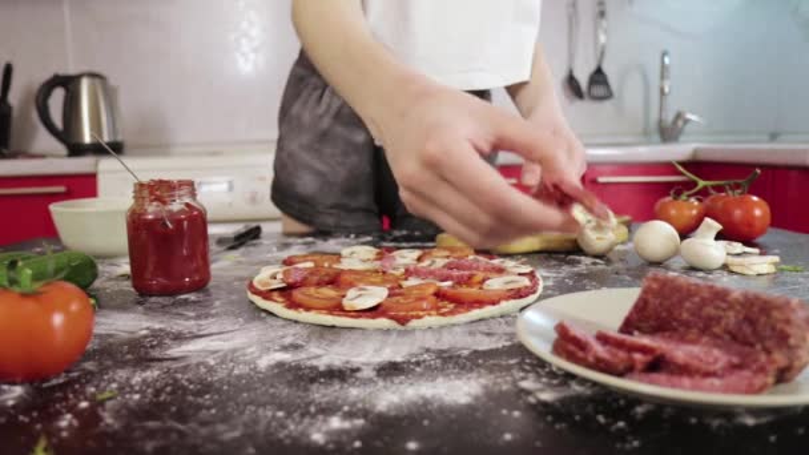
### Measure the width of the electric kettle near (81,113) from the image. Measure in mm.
~220mm

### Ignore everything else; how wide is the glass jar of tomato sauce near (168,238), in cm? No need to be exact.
~8cm

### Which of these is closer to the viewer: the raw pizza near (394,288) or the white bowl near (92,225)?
The raw pizza

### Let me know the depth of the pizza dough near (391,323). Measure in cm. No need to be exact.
~97cm

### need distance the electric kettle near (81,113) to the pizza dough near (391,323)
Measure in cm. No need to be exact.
~152cm

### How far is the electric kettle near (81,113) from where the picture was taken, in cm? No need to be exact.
~228cm

